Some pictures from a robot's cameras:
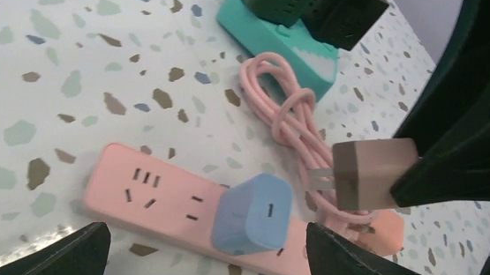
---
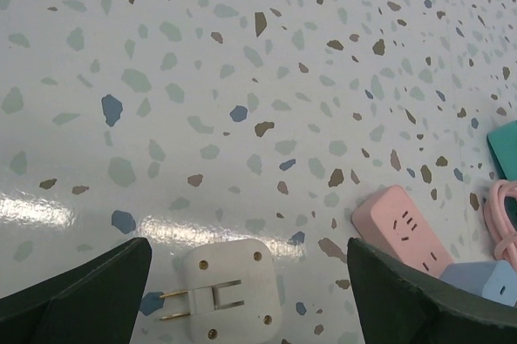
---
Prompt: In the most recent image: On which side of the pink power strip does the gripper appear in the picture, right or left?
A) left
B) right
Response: A

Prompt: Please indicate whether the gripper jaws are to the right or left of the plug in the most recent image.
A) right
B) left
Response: B

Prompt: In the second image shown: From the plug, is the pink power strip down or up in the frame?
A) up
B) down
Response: A

